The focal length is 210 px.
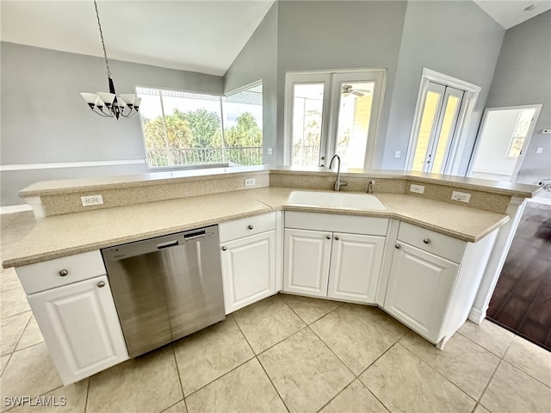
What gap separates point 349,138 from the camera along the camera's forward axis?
11.3ft

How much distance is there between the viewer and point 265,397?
46.3 inches

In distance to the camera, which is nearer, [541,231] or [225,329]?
[225,329]

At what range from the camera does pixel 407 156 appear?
354 cm

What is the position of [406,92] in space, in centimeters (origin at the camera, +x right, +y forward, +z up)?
(192, 313, 167)

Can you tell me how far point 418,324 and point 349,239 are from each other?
72cm

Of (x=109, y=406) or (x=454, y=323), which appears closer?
(x=109, y=406)

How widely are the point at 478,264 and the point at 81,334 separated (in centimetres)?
235

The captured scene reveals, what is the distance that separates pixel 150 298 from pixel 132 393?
0.53 metres

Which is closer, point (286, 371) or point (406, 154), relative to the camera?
point (286, 371)

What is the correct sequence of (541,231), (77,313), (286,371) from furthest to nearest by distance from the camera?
1. (541,231)
2. (286,371)
3. (77,313)

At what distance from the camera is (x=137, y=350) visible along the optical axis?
127 centimetres

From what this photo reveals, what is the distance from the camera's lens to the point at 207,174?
1.82 meters

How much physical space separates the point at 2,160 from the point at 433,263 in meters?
6.25

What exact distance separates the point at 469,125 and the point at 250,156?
4825mm

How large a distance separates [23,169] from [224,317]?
4.95 meters

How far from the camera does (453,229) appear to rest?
1205 mm

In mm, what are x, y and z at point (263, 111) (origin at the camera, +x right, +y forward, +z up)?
(-222, 3809, 1695)

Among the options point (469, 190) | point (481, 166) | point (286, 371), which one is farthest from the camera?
point (481, 166)

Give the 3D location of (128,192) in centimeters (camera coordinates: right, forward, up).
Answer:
(-106, 154, 10)

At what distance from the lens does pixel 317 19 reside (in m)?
2.94

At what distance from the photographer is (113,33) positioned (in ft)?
11.5

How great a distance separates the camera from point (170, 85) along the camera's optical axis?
4.84 meters
